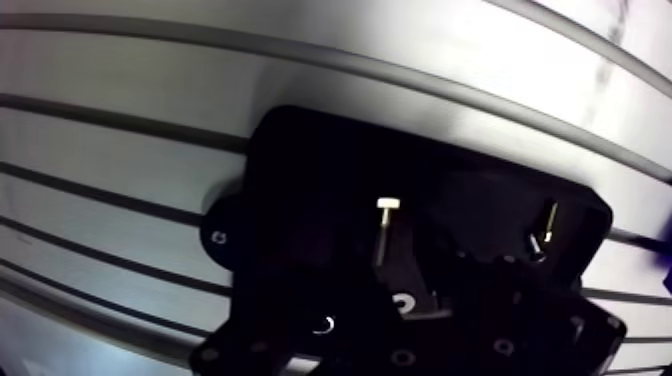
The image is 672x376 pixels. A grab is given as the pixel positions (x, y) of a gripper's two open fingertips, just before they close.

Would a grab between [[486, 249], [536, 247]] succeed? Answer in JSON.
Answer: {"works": false, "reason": "misses"}

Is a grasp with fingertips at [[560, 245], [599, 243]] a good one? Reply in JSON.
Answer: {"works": true}

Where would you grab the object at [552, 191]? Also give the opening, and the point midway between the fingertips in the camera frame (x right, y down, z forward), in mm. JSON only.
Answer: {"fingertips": [[572, 216], [605, 180]], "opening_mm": 29, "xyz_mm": [150, 4, 177]}

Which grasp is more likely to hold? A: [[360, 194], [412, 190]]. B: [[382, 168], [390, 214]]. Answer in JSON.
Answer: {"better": "A", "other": "finger_hits_object"}

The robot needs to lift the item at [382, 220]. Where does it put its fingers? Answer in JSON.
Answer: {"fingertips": [[350, 232], [406, 187]]}

